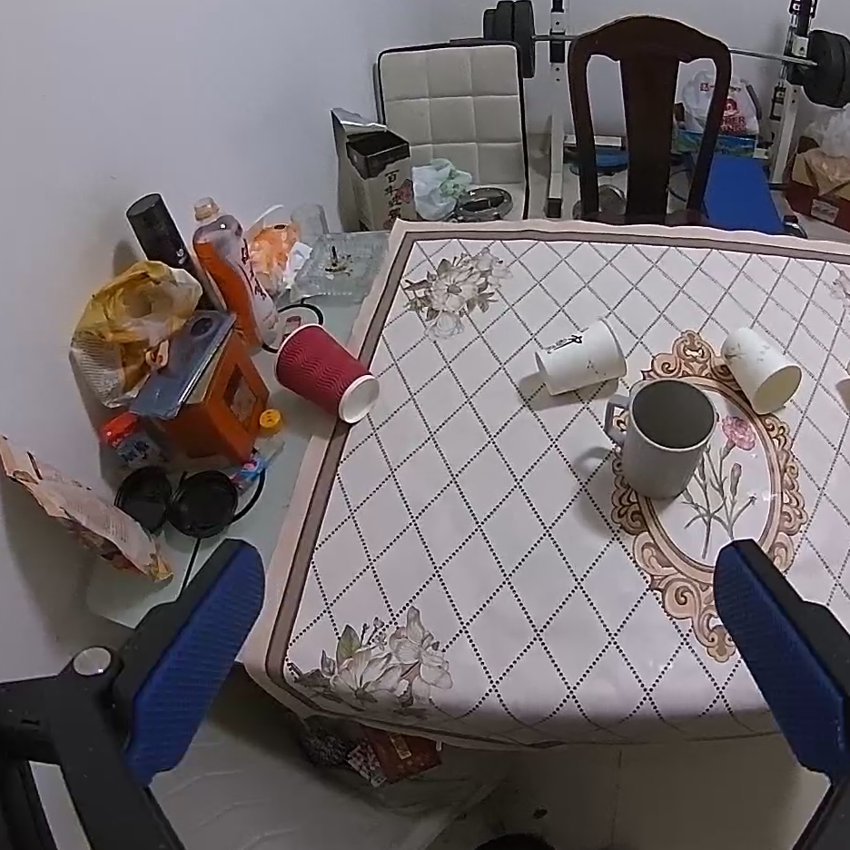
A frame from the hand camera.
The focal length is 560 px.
If a flashlight at the red paper cup @ x=317, y=369 were aimed straight at the grey mug @ x=670, y=414, which way across the photo would its beam point, left or right? Answer: right
To keep the red paper cup @ x=317, y=369 from colliding with the grey mug @ x=670, y=414, which sideways direction in the image should it not be moved, left or right? Answer: right
